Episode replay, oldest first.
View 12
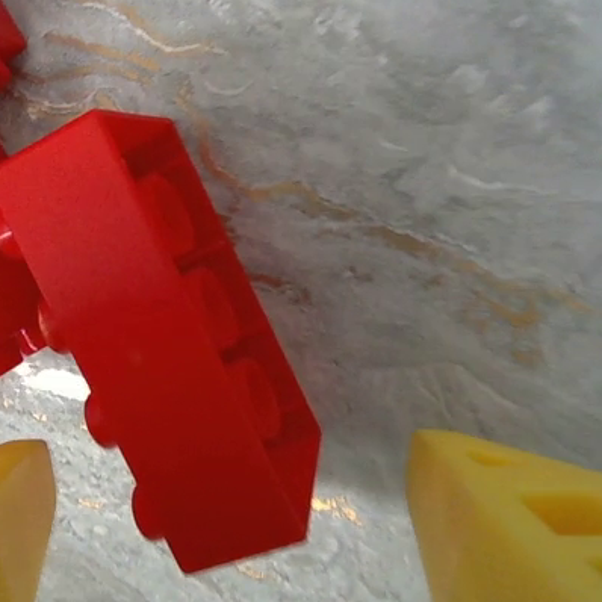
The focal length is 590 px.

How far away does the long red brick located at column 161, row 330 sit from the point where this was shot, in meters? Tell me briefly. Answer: Around 0.078 meters.
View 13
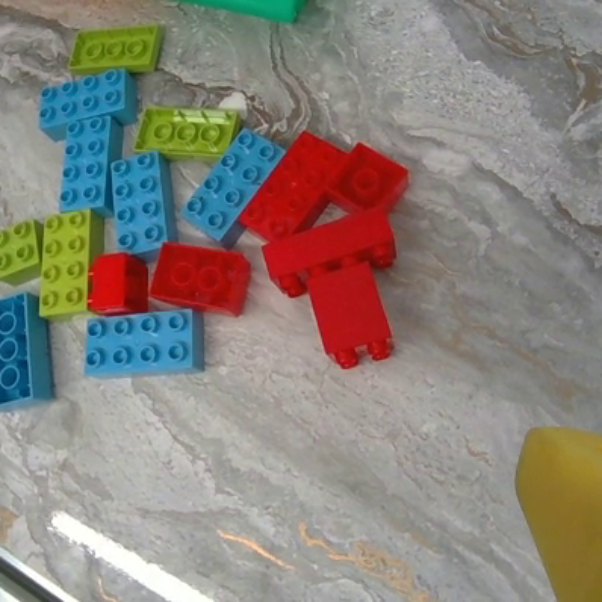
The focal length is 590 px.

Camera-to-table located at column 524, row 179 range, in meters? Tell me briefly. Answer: Maybe 0.305 meters.
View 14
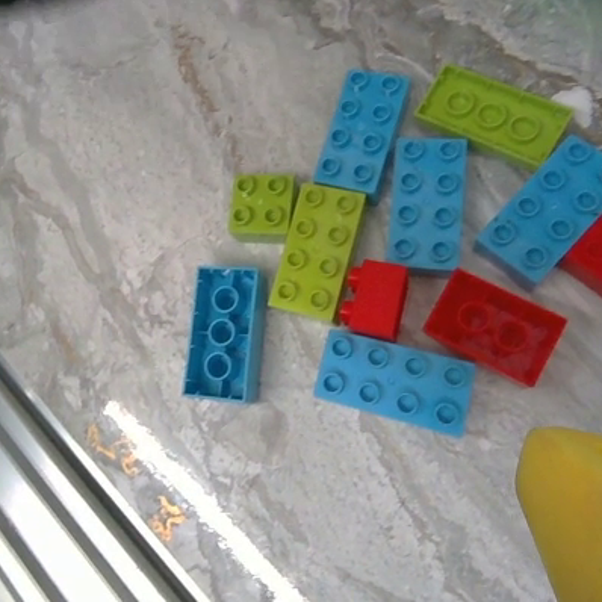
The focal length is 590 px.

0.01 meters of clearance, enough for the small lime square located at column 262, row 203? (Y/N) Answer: N
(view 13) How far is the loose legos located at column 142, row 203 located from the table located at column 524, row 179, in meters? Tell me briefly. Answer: Somewhere around 0.207 meters.
